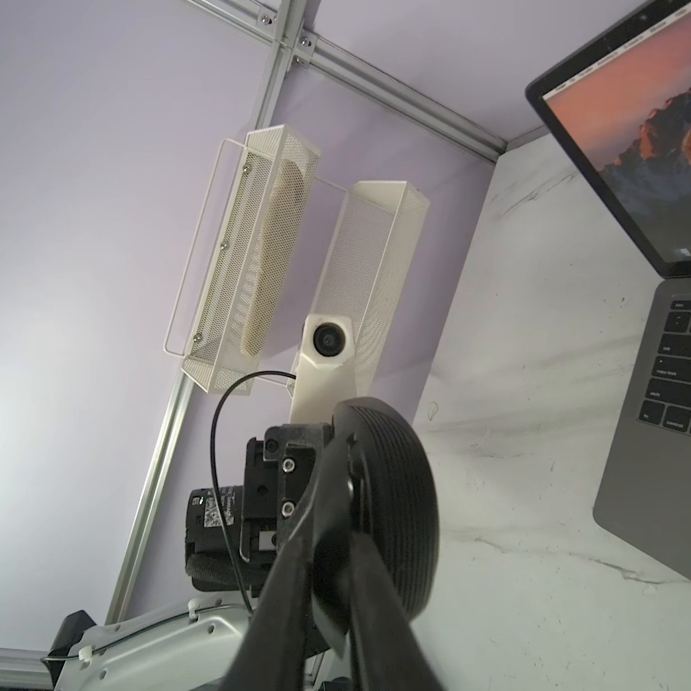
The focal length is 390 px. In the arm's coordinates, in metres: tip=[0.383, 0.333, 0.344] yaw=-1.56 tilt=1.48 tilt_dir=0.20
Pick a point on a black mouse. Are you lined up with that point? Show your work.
Black mouse: pixel (402, 478)
Spot straight below the gripper: (424, 581)
Error right in the image ≈ 0.012 m (measured in the arm's xy plane; from this camera angle, the point appears left of the landing spot)
Error up in the image ≈ 0.019 m
Image right, in the arm's axes = (cos(yaw), sin(yaw)) = (cos(-1.56), sin(-1.56)) = (0.011, -1.000)
Image up, in the arm's axes = (-sin(yaw), cos(yaw)) = (1.000, 0.011)
Move = error right × image right + error up × image up = 0.012 × (0.011, -1.000) + 0.019 × (1.000, 0.011) = (0.019, -0.012) m
Goal = tip + move = (0.383, 0.333) + (0.019, -0.012) = (0.402, 0.321) m
Distance to move = √(0.019² + (-0.012)²) = 0.022 m
Lined up (within 0.02 m)? 0.022 ≥ 0.02, so no
